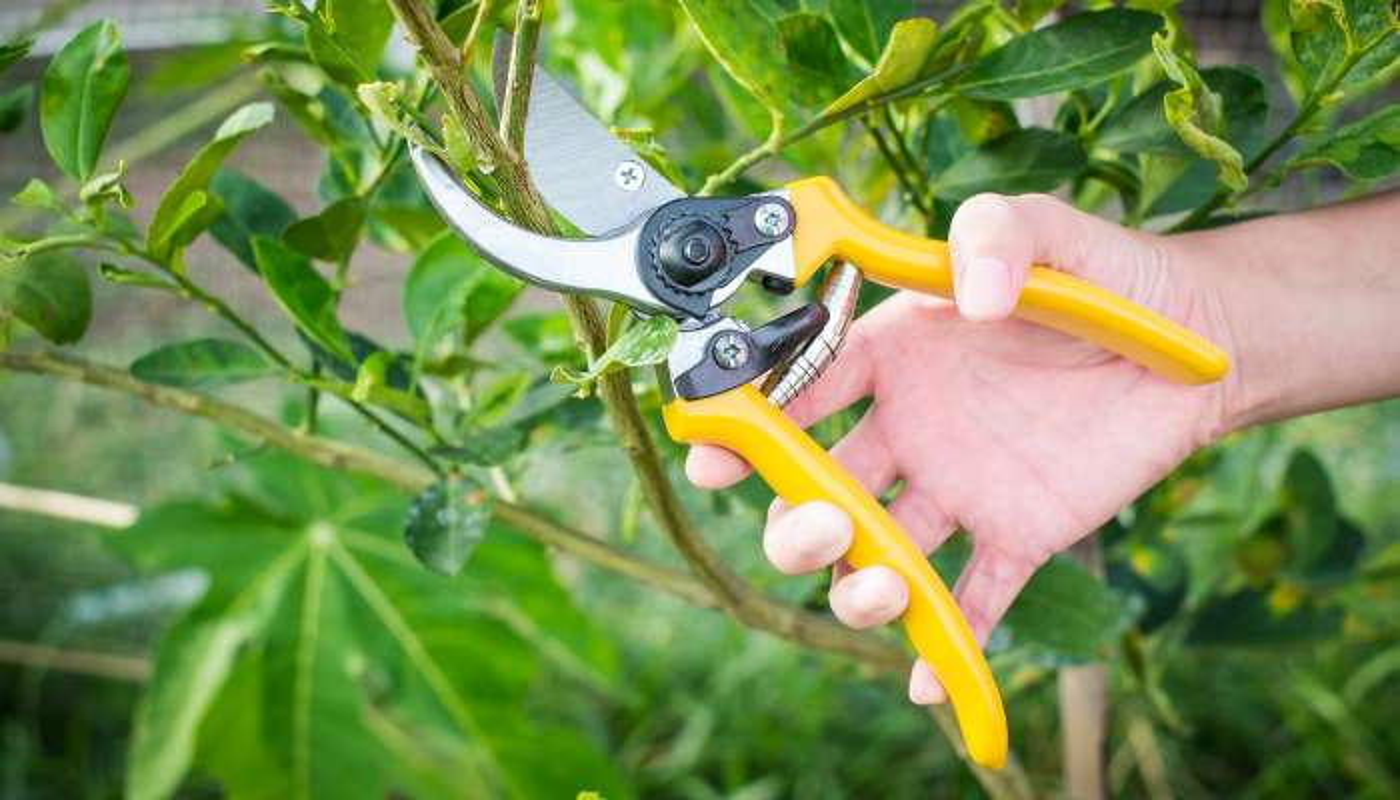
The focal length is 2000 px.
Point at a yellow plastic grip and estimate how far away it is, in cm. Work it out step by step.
Position in the image: (1037, 299)
Opposite edges: (789, 199), (1229, 367)
Size in the image = √((1229 − 789)² + (367 − 199)²) = 471 px
True size ≈ 11.3 cm
Depth = focal length × true size / size in the image = 2000 × 11.3 / 471 = 48.0 cm
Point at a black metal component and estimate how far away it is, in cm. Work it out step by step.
Position in the image: (749, 353)
Opposite edges: (677, 391), (827, 311)
Size in the image = √((827 − 677)² + (391 − 311)²) = 170 px
True size ≈ 4.0 cm
Depth = focal length × true size / size in the image = 2000 × 4.0 / 170 = 47.1 cm
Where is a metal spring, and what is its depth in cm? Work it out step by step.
Position in the image: (819, 343)
Opposite edges: (779, 407), (857, 271)
Size in the image = √((857 − 779)² + (407 − 271)²) = 157 px
True size ≈ 3.7 cm
Depth = focal length × true size / size in the image = 2000 × 3.7 / 157 = 47.1 cm
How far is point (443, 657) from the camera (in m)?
0.703
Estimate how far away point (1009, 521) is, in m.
0.533
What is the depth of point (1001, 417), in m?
0.547
